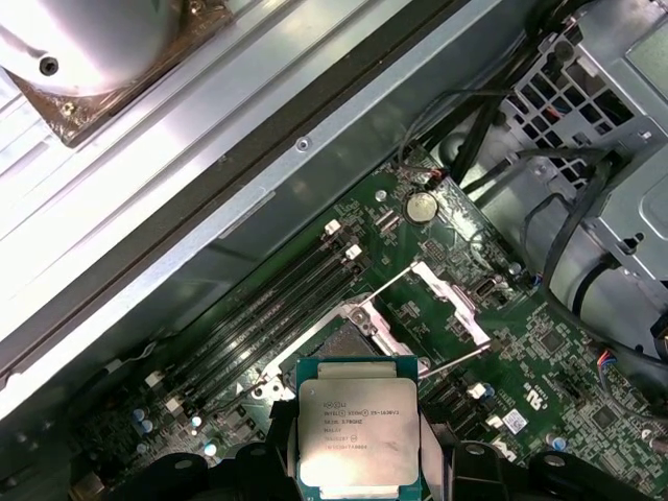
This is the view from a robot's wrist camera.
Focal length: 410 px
(1) Compare the depth of the spot at pixel (661, 338) and the spot at pixel (198, 208). Which is farther? Answer in a sentence.
Solution: The spot at pixel (661, 338), it's more distant.
(2) dist the spot at pixel (88, 52) to the spot at pixel (198, 208) in millimeters? Tell me briefly.
Solution: Around 228 millimeters.
(3) What's the camera depth reading for the spot at pixel (440, 139) in millimeters? Tell me briefly.
Solution: 296 millimeters from the camera.
(4) Let me know the depth of the spot at pixel (224, 262). Measure in millimeters. Answer in a sentence.
Solution: It's 214 millimeters away.
(5) The spot at pixel (122, 466) — depth in millimeters? Answer in a sentence.
Solution: The spot at pixel (122, 466) sits about 266 millimeters away.
(6) How far back from the lens is the spot at pixel (474, 161) in millimeters? Answer in a sentence.
Solution: It's about 296 millimeters away.
(7) How far from the camera would you say the spot at pixel (88, 52) is in millimeters? Answer in a sentence.
Solution: I'd say 275 millimeters.
